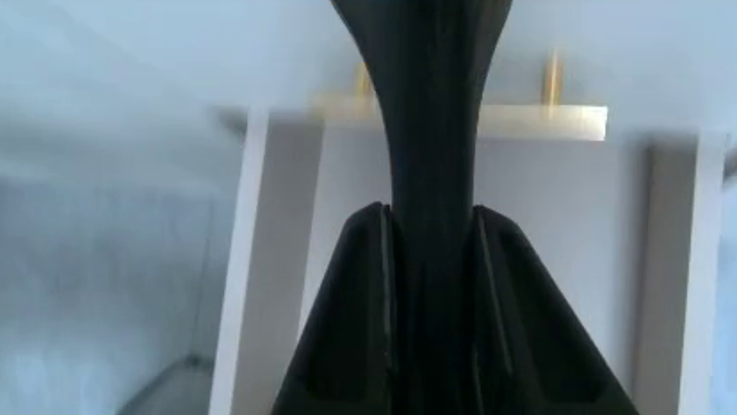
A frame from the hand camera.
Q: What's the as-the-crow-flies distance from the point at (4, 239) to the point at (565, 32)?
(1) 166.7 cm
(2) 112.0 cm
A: 2
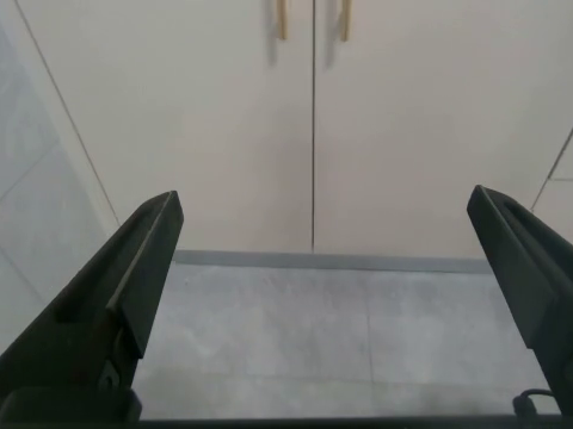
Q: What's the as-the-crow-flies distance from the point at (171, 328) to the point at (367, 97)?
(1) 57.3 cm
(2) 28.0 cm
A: 1
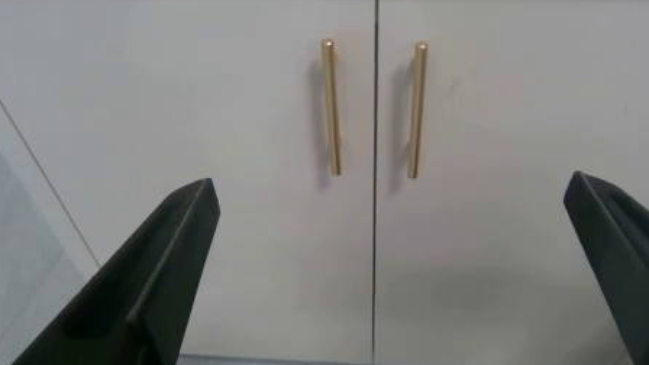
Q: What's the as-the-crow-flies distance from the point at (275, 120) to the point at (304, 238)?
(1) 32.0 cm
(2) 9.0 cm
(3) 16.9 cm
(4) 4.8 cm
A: 3
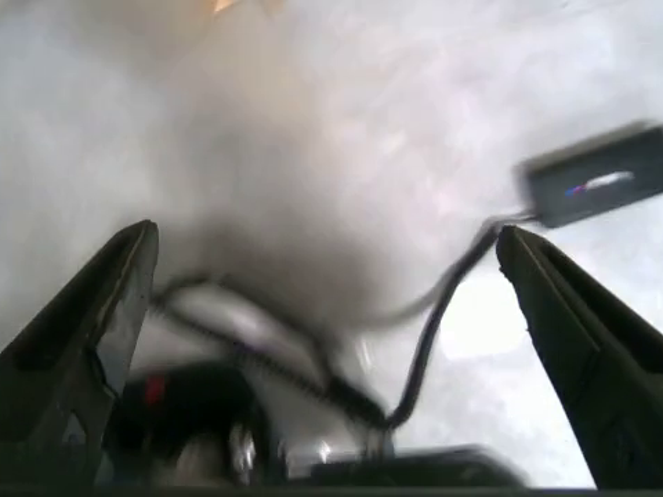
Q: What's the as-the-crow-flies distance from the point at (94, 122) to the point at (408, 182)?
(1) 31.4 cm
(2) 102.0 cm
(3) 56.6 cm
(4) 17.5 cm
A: 3
